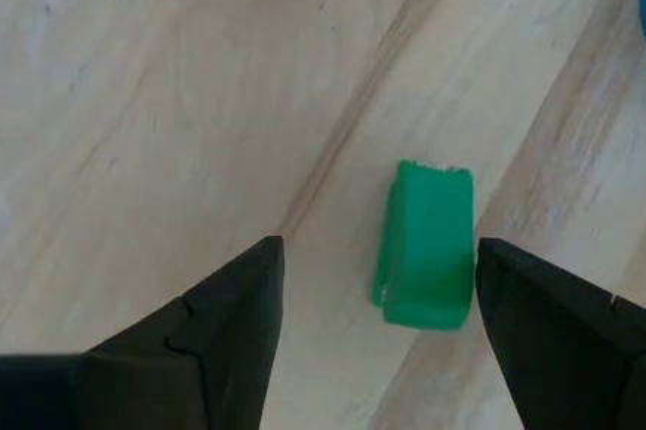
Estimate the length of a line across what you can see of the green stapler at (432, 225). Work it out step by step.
Actual span ~ 3.7 cm
Edge pixels: (415, 329), (442, 169)
Span in the image = sqrt((442 - 415)**2 + (329 - 169)**2) = 162 px
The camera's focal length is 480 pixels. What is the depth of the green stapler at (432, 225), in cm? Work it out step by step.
Depth = focal length * actual span / span in the image = 480 * 3.7 / 162 = 11.0 cm
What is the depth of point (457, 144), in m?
0.130
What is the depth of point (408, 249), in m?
0.108
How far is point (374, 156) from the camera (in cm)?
12.6
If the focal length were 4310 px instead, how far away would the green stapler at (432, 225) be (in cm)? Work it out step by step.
Depth = focal length * actual span / span in the image = 4310 * 3.7 / 162 = 98.4 cm
